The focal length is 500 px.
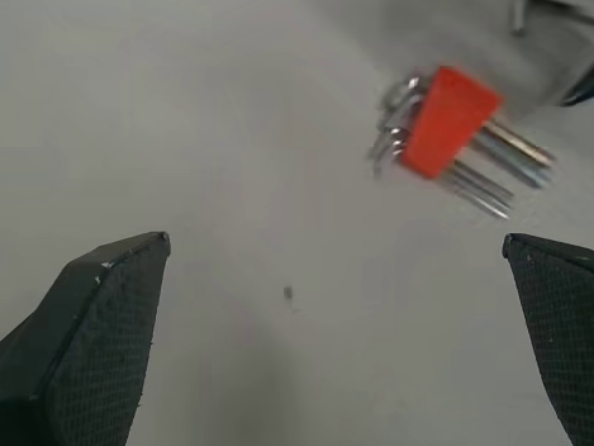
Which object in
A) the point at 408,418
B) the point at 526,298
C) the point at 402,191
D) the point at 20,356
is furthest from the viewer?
the point at 402,191

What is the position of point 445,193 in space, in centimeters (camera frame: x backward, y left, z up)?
(-17.8, -5.3, 1.1)

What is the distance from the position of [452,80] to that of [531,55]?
4.9cm

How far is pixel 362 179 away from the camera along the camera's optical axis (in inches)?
6.88

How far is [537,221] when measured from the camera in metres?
0.18

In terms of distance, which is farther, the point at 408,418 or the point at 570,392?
the point at 408,418

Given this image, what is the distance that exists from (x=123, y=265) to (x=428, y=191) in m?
0.12

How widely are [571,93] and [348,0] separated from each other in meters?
0.10

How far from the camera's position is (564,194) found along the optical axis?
187mm

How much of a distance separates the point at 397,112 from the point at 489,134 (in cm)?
3.8

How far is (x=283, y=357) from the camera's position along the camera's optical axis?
13.7cm

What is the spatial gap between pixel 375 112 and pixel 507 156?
0.05 meters

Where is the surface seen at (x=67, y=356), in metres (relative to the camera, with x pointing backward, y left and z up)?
(-0.060, 0.028, -0.016)

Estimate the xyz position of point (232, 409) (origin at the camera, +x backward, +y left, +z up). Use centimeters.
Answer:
(-12.3, 1.6, -4.6)

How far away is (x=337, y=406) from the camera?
0.13m

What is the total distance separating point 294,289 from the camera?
15.0 cm

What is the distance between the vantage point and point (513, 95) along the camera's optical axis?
204 mm

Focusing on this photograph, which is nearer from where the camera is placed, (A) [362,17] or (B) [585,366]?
(B) [585,366]

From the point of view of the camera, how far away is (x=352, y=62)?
19.6cm

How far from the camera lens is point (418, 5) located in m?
0.22

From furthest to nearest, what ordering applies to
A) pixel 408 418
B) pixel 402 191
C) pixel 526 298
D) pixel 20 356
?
pixel 402 191 > pixel 408 418 > pixel 526 298 > pixel 20 356

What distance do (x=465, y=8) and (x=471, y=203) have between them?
0.324 ft
